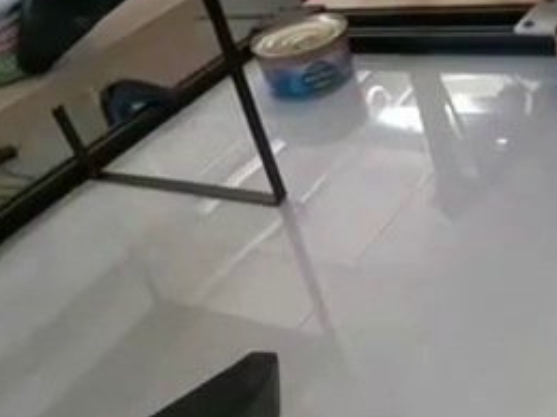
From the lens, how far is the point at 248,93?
44.4cm

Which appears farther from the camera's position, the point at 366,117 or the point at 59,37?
the point at 366,117

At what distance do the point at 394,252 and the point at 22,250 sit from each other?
0.939 feet

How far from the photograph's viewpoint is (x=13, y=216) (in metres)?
0.56

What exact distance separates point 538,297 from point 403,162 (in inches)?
6.70

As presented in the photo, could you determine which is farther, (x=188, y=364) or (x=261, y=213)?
(x=261, y=213)

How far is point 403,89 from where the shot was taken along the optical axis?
573mm

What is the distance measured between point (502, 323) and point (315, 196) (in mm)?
181

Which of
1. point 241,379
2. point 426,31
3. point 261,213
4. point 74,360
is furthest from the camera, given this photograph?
point 426,31

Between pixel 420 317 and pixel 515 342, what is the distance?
0.05 metres

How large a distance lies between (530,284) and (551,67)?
255mm

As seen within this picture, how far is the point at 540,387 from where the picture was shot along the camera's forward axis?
287mm

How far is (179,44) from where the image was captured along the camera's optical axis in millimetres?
396

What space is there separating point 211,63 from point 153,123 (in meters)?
0.09

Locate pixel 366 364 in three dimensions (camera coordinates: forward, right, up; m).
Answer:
(0.332, 0.043, -0.076)

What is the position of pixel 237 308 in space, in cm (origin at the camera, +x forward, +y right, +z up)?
(40.0, -2.2, -5.7)

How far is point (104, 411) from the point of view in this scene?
362 millimetres

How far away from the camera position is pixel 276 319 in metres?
0.38

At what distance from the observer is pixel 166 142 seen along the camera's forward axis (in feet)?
2.03

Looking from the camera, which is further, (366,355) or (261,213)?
(261,213)

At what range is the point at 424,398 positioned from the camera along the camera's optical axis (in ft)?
1.00

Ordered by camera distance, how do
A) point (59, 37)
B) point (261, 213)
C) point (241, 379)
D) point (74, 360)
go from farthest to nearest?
point (261, 213) → point (74, 360) → point (59, 37) → point (241, 379)

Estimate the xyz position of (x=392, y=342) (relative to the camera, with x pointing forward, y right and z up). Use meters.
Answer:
(0.339, 0.057, -0.067)
